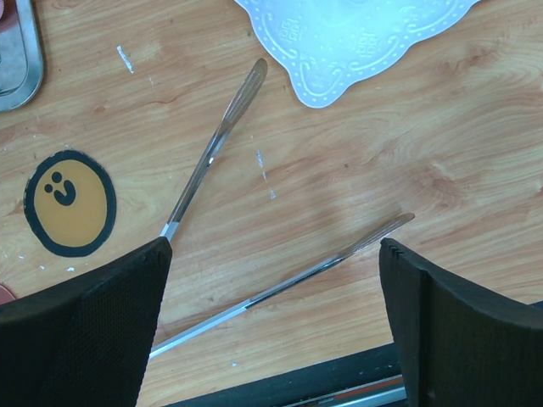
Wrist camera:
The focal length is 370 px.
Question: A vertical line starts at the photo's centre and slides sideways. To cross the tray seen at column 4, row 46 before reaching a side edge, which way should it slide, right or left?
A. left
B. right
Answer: A. left

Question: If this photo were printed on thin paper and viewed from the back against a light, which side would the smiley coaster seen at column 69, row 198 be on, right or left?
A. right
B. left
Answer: A. right

